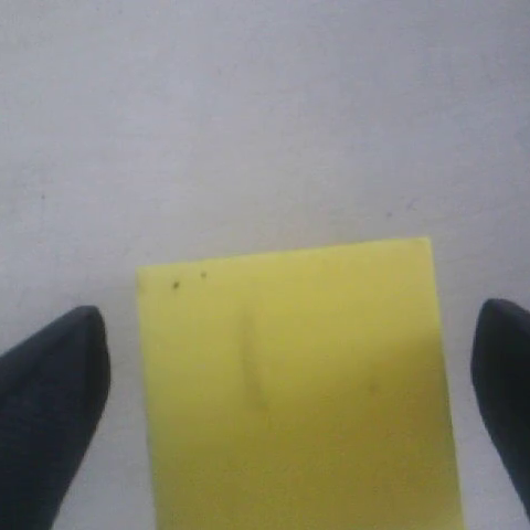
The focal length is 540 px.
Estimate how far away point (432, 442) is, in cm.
10.0
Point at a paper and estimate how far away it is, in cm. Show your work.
Position in the image: (297, 400)
Edges: (148, 414), (444, 382)
Span in the image = √((444 − 148)² + (414 − 382)²) = 298 px
Actual span ≈ 5.4 cm
Depth = focal length × actual span / span in the image = 540 × 5.4 / 298 = 9.8 cm
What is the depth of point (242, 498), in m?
0.096
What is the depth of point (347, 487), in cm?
9.8
